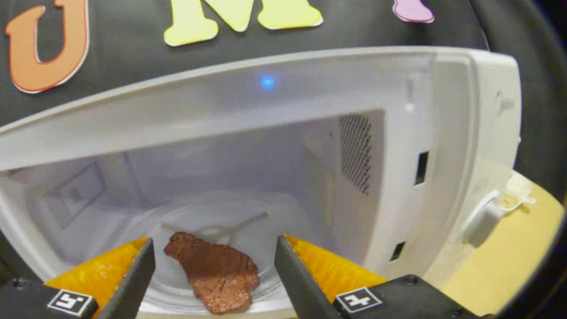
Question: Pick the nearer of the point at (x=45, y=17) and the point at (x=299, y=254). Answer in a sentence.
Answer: Between the point at (x=45, y=17) and the point at (x=299, y=254), the one closer to the camera is the point at (x=299, y=254).

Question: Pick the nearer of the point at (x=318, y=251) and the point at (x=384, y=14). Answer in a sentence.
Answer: Between the point at (x=318, y=251) and the point at (x=384, y=14), the one closer to the camera is the point at (x=318, y=251).

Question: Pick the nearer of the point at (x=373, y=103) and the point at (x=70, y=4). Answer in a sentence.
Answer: Between the point at (x=373, y=103) and the point at (x=70, y=4), the one closer to the camera is the point at (x=373, y=103).

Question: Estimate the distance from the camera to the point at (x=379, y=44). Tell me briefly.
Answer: The depth at the point at (x=379, y=44) is 55 cm.

